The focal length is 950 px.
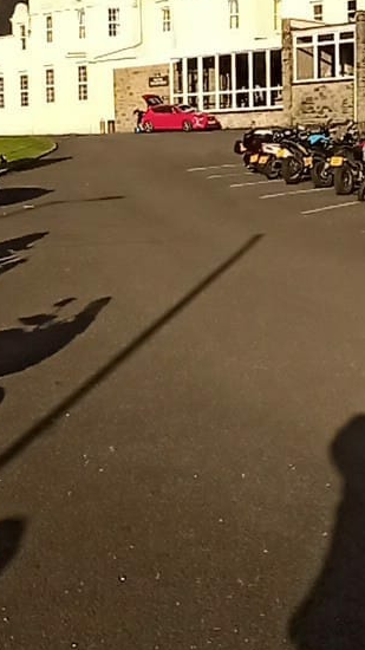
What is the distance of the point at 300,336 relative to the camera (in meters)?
8.58

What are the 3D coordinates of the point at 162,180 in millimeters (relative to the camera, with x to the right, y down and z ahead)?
(-549, -3913, 25342)

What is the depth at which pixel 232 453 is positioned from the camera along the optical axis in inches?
230

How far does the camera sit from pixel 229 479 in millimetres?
5459

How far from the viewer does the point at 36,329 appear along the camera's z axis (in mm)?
9171

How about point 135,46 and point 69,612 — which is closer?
point 69,612

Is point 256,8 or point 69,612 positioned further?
point 256,8

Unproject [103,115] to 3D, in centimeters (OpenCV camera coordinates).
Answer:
(-457, -1204, 5357)

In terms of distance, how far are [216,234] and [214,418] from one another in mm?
9111

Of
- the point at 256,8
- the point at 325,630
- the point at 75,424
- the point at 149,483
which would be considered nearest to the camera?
the point at 325,630

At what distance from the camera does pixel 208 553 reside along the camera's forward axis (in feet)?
15.1

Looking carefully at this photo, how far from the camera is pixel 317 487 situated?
5285 millimetres

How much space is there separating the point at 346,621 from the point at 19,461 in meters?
2.53

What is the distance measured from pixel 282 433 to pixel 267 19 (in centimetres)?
4295

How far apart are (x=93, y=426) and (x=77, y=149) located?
32454 mm

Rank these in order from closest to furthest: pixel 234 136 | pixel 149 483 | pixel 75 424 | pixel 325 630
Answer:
pixel 325 630, pixel 149 483, pixel 75 424, pixel 234 136

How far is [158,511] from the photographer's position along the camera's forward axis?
201 inches

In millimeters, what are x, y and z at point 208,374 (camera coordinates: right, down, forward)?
(204, 369, 7484)

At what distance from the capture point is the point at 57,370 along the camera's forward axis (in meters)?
7.77

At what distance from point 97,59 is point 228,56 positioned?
976 cm

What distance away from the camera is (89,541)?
15.7ft

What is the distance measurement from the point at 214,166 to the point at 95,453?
23535 mm
